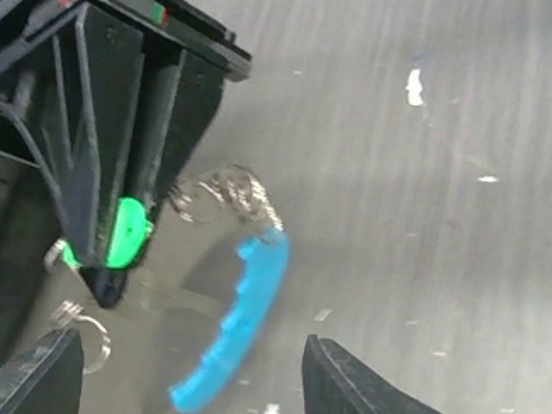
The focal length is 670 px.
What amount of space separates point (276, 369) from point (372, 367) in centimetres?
5.7

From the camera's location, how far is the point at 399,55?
0.488 m

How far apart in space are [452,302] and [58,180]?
0.765ft

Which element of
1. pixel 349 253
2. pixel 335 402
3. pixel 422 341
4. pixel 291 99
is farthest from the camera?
pixel 291 99

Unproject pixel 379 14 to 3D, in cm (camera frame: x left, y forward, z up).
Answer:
(-7.5, 51.7, 14.1)

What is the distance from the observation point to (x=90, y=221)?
0.658 ft

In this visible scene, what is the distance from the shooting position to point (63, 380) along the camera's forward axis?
119 mm

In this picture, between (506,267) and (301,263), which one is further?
(301,263)

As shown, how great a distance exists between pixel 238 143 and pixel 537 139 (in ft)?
0.652

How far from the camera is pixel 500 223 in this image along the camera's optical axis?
1.281 ft

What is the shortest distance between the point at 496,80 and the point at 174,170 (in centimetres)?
28.9

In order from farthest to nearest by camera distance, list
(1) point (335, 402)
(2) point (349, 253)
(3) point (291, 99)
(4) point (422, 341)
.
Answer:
(3) point (291, 99)
(2) point (349, 253)
(4) point (422, 341)
(1) point (335, 402)

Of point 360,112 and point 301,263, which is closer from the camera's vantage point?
point 301,263

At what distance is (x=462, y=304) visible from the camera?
371 mm

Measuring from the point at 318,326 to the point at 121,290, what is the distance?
0.664 ft

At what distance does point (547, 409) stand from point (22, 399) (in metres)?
0.295

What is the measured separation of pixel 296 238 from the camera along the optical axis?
1.421ft

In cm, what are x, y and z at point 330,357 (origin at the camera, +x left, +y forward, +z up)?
(-1.0, 12.3, -2.8)

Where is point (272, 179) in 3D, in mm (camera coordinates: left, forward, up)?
(3, 467, 19)

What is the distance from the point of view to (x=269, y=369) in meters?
0.388

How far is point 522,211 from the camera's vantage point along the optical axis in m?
0.390

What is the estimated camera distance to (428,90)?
461 millimetres
